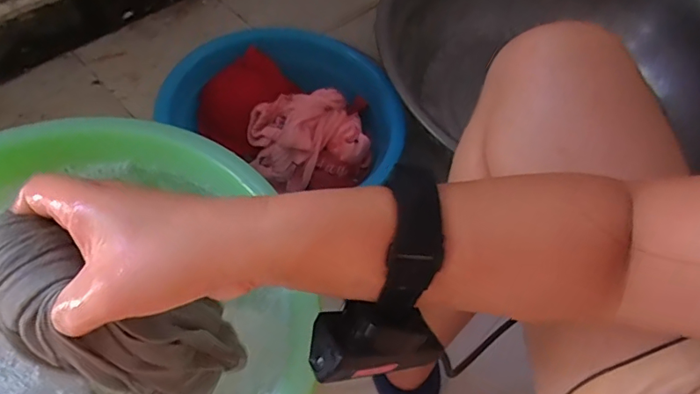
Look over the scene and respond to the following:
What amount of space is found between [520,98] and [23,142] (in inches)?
21.20

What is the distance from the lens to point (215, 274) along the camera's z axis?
221 mm

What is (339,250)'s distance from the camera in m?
0.239

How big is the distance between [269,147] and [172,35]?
1.337 feet

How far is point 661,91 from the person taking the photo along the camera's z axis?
2.717 ft

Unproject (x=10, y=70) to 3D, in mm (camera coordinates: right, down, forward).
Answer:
(-605, -225, 904)

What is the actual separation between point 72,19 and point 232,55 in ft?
1.191

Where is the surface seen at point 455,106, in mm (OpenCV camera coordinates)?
(196, -168, 950)

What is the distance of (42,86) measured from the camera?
0.908 meters

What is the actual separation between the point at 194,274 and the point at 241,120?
0.632 m

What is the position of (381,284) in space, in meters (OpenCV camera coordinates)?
(0.015, 0.042, 0.247)

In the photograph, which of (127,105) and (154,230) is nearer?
(154,230)

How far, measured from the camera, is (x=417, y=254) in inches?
9.59

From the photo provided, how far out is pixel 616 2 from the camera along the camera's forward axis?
0.839m

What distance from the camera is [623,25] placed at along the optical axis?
0.870 meters

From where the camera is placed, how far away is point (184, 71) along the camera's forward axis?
2.541ft

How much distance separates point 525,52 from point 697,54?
55.4 cm

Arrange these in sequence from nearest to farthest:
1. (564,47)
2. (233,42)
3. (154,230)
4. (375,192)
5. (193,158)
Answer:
(154,230) < (375,192) < (564,47) < (193,158) < (233,42)

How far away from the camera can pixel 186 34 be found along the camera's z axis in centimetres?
101.4

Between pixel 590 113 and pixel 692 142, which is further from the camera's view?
pixel 692 142

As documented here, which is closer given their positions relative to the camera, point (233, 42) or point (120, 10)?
point (233, 42)

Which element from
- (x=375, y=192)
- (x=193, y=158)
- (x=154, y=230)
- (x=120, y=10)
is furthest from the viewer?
(x=120, y=10)

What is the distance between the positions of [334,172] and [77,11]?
0.593m
